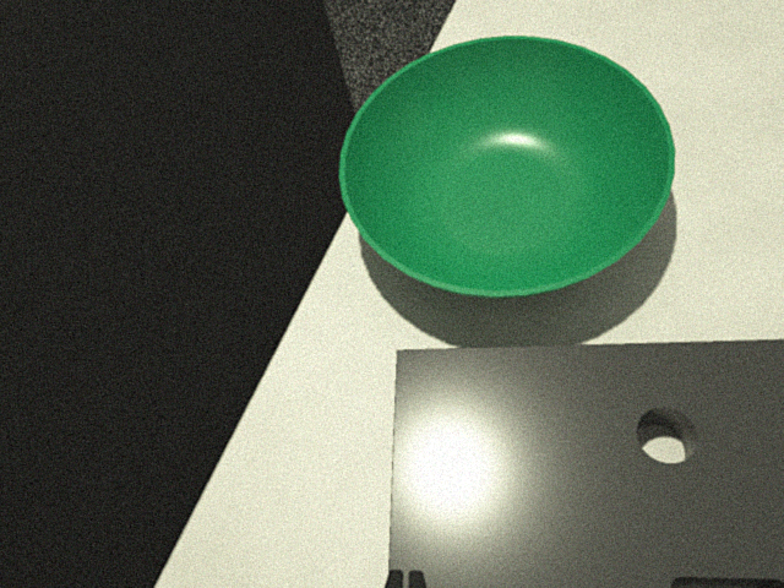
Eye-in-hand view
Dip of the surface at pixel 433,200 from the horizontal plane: 7 deg
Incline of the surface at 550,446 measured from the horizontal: 0 deg
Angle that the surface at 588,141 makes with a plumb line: 49 deg
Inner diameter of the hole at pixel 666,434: 1.0 inches
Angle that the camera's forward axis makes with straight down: 30 deg
